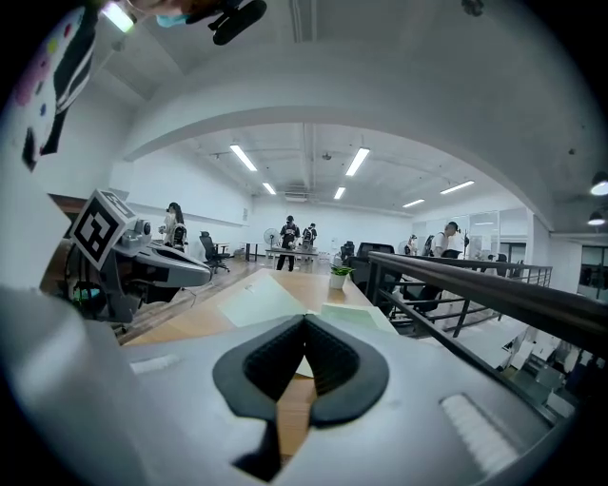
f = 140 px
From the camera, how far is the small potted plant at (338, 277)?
The depth is 0.92 meters.
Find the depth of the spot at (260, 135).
It's 2.87 meters away.
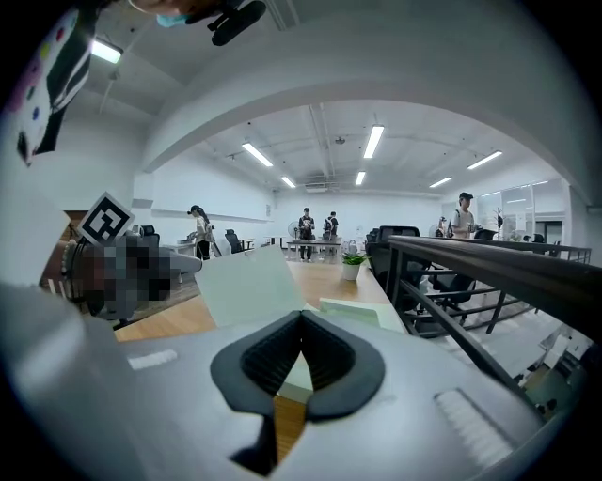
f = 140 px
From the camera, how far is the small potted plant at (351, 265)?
The depth is 0.77 meters.
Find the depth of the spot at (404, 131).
It's 2.57 meters away.
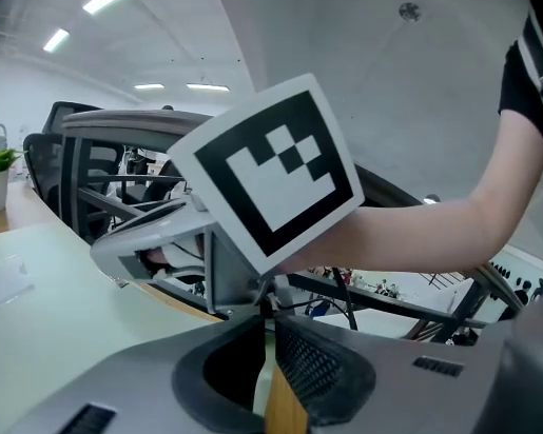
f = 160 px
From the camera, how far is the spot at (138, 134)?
The depth is 0.26 meters.
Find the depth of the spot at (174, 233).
It's 0.09 meters away.
